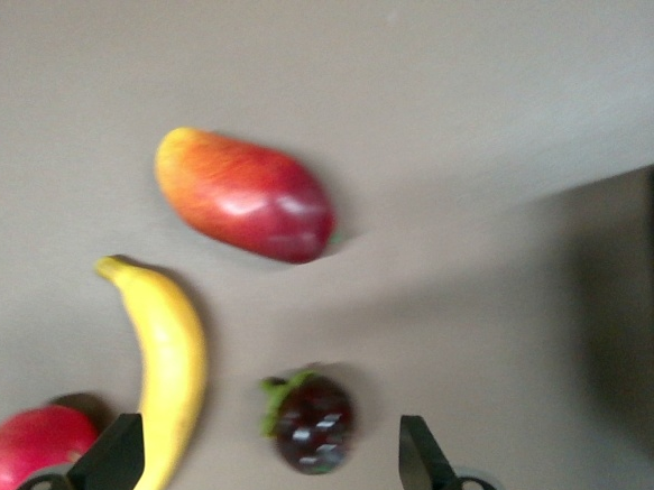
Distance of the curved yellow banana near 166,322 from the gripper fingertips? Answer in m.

Around 0.146 m.

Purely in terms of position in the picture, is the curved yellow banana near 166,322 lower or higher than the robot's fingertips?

Higher.

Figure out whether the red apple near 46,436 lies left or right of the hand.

Left.

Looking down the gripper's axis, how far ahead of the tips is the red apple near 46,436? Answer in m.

Around 0.116 m.

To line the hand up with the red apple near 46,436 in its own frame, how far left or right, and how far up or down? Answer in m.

Left: 0.157 m, down: 0.056 m.

